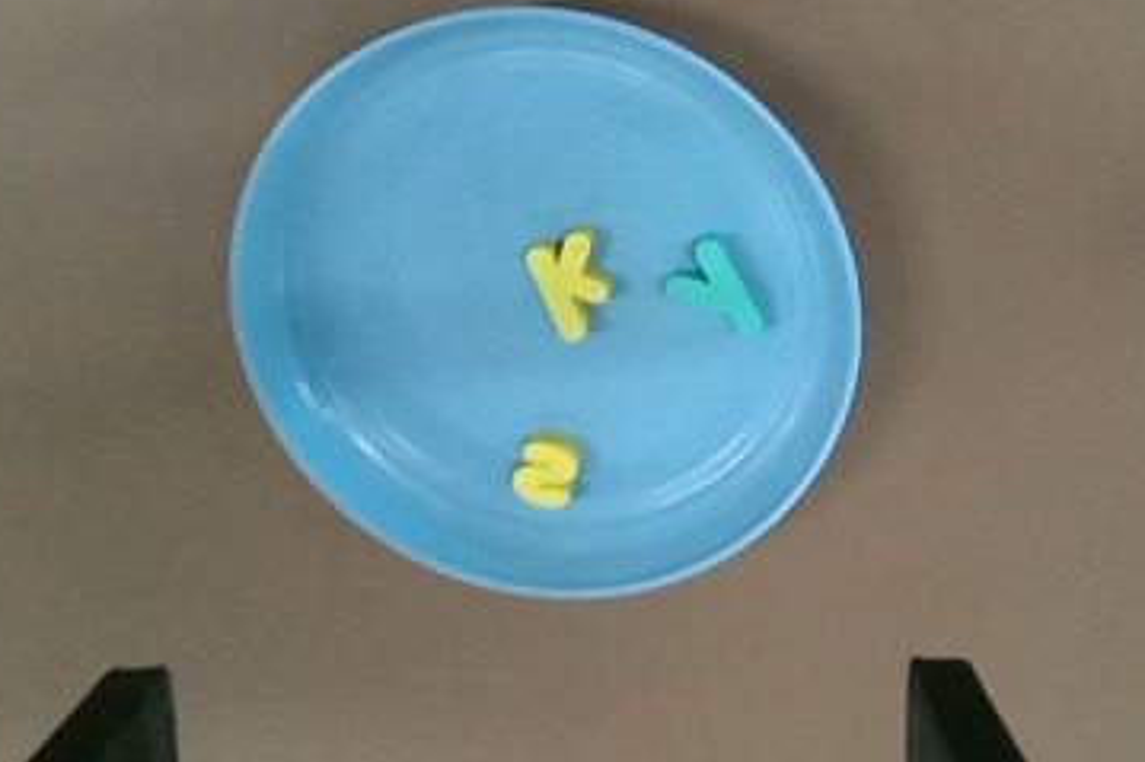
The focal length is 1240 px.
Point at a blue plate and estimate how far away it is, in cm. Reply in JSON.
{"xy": [492, 132], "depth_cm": 38.1}
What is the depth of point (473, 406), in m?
0.41
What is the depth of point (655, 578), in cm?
40.2
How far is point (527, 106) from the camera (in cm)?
37.7
